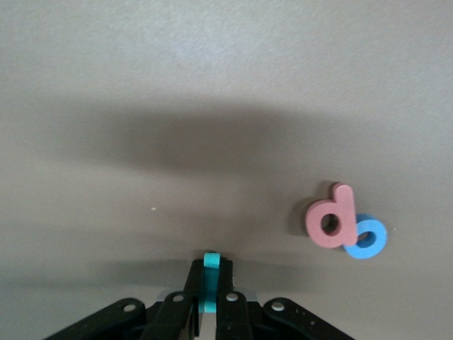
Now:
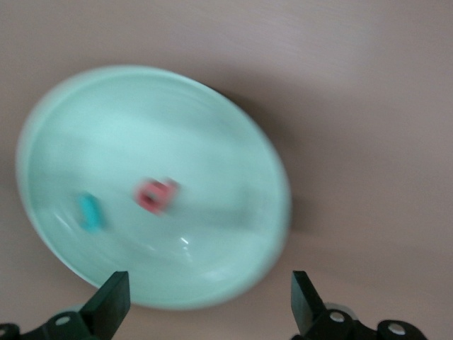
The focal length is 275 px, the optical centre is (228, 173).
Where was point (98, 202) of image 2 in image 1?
out of view
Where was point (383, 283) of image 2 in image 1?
[60, 199]
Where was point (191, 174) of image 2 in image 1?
out of view
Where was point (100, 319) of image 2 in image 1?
on the gripper
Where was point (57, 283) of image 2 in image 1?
out of view
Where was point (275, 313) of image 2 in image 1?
out of view
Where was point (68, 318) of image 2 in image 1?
on the gripper
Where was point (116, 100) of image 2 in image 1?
out of view
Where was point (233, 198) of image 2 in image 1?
out of view
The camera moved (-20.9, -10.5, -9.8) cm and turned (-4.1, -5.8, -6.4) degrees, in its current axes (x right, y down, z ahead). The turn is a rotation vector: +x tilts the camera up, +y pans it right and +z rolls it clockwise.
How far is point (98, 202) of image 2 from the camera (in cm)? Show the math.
Same point in image 1: out of view, so can't triangulate
Depth ≈ 22.6 cm
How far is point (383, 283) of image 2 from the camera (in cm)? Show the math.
Same point in image 1: (60, 199)
Lens distortion: small
With the camera's turn undone = (60, 199) rotated by (4.1, 5.8, 6.4) degrees = (96, 162)
Disparity in x = 96 - 383 = -287 px
Pixels from centre = 96 - 228 = -132 px
Depth = (focal length × move right - pixels from centre × move ahead) / disparity = (275 × (-20.9) - (-132) × (-9.8)) / (-287) = (-5747.5 - 1293.6) / (-287) = -7041.1 / (-287) = 24.5 cm
